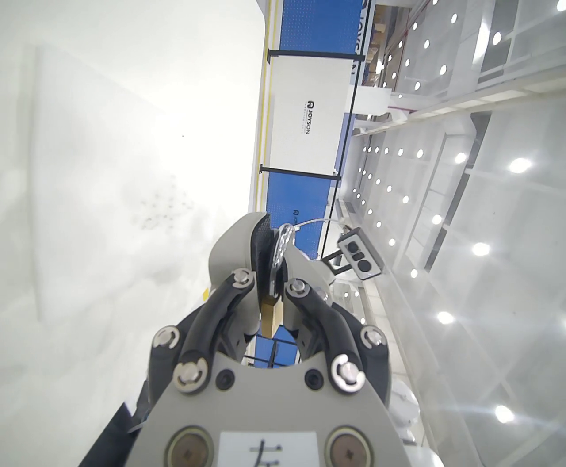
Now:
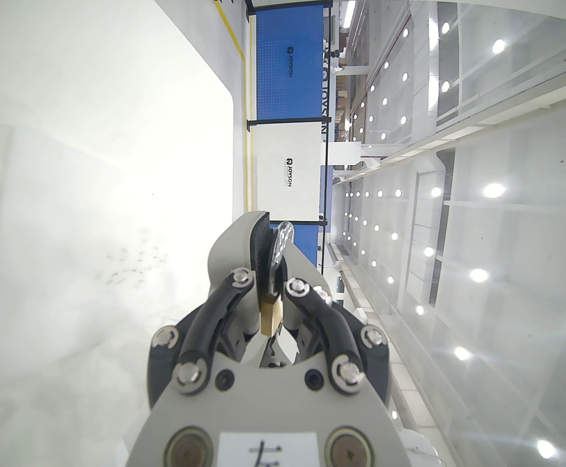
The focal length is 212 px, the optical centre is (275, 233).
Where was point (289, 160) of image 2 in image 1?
[310, 103]
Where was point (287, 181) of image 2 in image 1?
[305, 127]
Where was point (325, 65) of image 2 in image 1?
out of view
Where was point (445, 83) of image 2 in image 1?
[497, 34]
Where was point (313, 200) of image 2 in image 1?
[330, 151]
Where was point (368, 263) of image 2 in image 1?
[372, 223]
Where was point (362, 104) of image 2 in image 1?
[400, 44]
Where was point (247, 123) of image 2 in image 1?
[268, 52]
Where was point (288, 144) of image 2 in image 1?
[312, 84]
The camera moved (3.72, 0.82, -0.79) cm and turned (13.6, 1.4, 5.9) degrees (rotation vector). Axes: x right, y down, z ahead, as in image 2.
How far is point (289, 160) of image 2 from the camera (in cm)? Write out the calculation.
In image 1: (310, 103)
Lens distortion: small
Without the rotation = (310, 103) rotated by (-13.6, -1.4, -5.9) degrees = (292, 162)
Parallax in x = 292 - 289 = 3 px, too small to triangulate
Depth ≈ 309.2 cm
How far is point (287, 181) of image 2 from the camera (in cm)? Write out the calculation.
In image 1: (305, 127)
Lens distortion: small
Without the rotation = (305, 127) rotated by (-13.6, -1.4, -5.9) degrees = (290, 182)
Parallax in x = 290 - 287 = 3 px, too small to triangulate
Depth ≈ 317.2 cm
